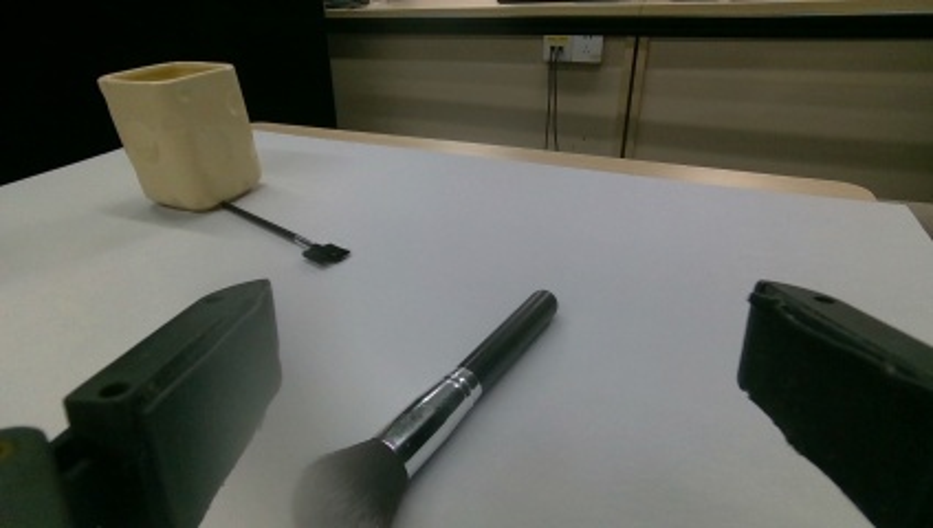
A tally swapped the sizes of the two items. Which item, the cup or the chrome ferrule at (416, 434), did it record as the small one?
The cup
If the two objects switched spots, which would shift right in the camera's view, the cup or the chrome ferrule?
The cup
As a shutter curtain closes across the frame starting from the right, which is hidden last, the chrome ferrule or the cup?
The cup
At the same distance, could all of the cup be captured in a frame sized to just contain the chrome ferrule?
No
If a robot cleared objects in order of distance from the camera, nearest first, would the cup be cleared before the chrome ferrule?
No
Would the camera flash's light be weaker by the time it reached the cup than at the chrome ferrule?
Yes
